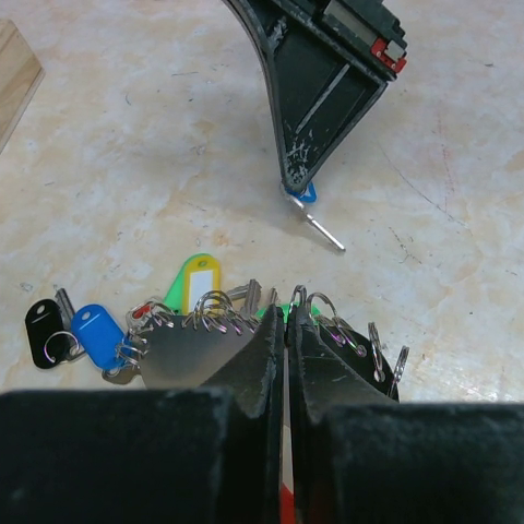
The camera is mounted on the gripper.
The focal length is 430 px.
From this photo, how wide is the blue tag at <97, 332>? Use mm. 22 mm
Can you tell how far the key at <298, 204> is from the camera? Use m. 0.285 m
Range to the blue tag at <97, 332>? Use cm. 25.0 cm
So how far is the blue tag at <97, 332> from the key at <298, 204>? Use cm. 14.8 cm
